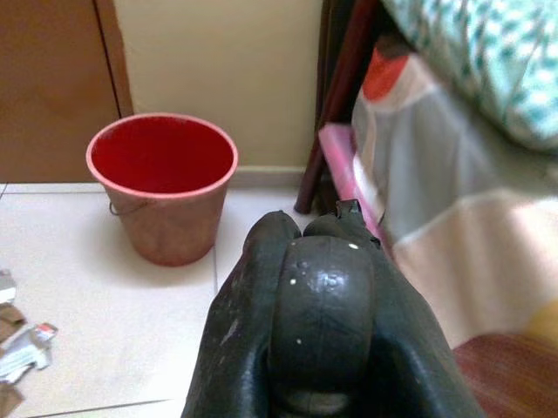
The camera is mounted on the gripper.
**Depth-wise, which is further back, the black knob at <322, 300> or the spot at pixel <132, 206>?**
The spot at pixel <132, 206>.

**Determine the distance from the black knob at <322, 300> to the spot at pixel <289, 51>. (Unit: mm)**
~849 mm.

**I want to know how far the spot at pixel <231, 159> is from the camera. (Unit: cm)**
~79.2 cm.

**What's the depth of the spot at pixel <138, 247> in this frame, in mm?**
~862 mm.

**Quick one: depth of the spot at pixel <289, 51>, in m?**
~0.822 m.

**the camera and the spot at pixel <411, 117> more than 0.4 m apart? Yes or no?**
Yes.

